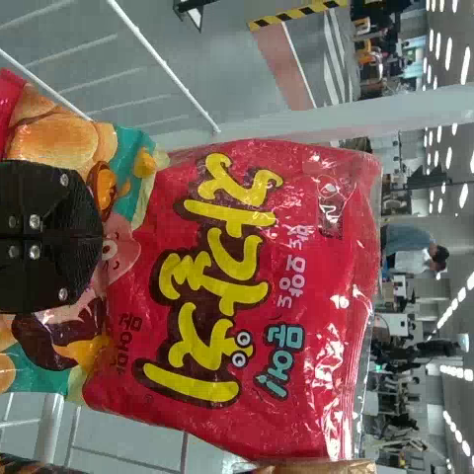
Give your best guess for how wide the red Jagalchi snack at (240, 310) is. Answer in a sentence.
In reality, the red Jagalchi snack at (240, 310) is 4.8in wide.
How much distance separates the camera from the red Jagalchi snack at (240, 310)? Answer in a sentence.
Measured from the camera, the red Jagalchi snack at (240, 310) is 6.9in away.
